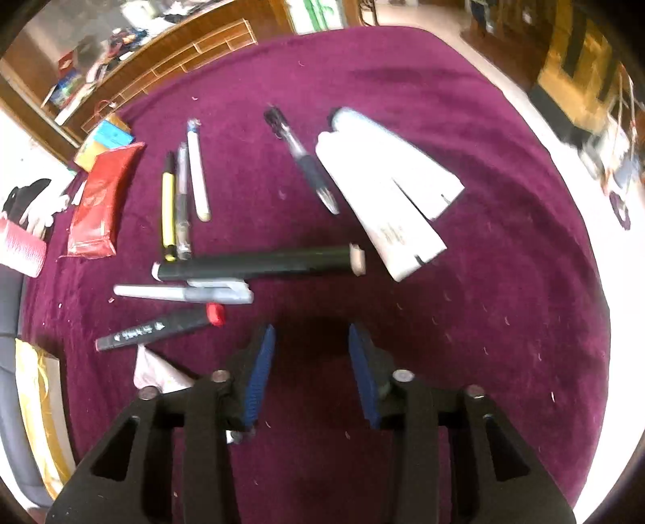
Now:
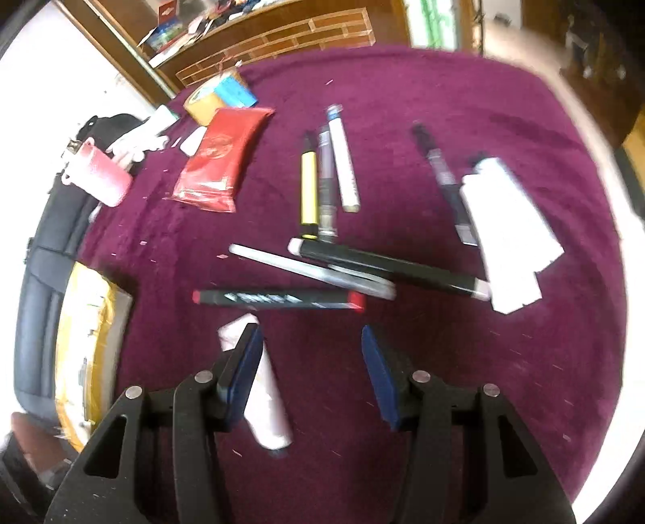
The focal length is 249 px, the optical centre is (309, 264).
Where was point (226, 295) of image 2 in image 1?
[115, 338]
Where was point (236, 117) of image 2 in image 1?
[111, 159]
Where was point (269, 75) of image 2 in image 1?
[147, 108]
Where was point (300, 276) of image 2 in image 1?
[168, 301]
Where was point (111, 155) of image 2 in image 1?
[25, 226]
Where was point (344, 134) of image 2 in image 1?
[198, 145]
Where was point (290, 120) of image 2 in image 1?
[158, 147]
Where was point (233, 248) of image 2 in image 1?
[116, 290]
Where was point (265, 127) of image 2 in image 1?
[138, 162]
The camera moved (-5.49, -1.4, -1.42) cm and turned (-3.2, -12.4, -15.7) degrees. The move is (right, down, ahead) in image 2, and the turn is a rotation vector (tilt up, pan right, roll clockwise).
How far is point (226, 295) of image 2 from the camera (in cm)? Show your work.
Same point in image 1: (115, 338)
Lens distortion: too large to triangulate
Estimated depth ~ 18.2 cm
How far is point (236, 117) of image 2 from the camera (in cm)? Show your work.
Same point in image 1: (111, 159)
Lens distortion: too large to triangulate
Estimated depth ~ 24.8 cm
